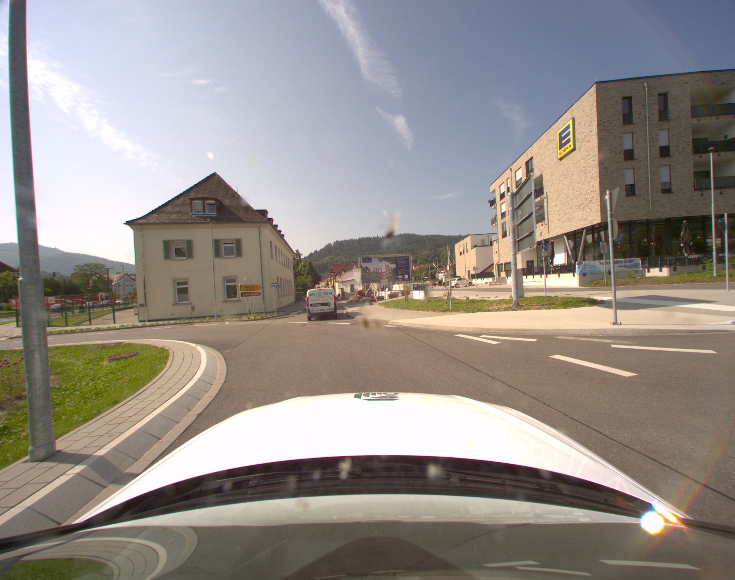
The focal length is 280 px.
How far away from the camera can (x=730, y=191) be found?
23.4 metres

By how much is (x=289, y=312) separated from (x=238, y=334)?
15000 millimetres

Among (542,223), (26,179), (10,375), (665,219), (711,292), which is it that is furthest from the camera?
(542,223)

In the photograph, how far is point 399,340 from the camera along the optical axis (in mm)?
8004

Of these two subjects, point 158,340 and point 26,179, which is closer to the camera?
point 26,179

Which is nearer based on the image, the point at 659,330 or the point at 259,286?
the point at 659,330

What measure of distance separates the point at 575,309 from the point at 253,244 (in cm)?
2505

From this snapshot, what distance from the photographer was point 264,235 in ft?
86.1

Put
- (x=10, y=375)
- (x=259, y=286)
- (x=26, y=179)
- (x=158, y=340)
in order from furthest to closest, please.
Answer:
(x=259, y=286), (x=158, y=340), (x=10, y=375), (x=26, y=179)

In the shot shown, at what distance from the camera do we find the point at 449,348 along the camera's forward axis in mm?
6710

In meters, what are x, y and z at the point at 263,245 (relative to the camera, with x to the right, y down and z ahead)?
(-10.41, -4.06, 26.22)

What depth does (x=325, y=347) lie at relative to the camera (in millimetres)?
7325

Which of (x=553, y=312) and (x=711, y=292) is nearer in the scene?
(x=553, y=312)

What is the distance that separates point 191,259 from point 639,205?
40050mm

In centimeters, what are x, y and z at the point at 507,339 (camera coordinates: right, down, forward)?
(362, 136, 737)

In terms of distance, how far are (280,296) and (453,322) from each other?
2589 cm

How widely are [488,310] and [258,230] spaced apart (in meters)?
22.0

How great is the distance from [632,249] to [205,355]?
34624 mm

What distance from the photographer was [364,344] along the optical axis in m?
7.59

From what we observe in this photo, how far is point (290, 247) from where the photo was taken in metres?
42.7

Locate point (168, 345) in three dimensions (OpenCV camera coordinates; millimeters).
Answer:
(-5891, 1620, 7948)

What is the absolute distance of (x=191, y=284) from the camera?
25046 millimetres

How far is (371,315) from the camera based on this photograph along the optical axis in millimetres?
14962
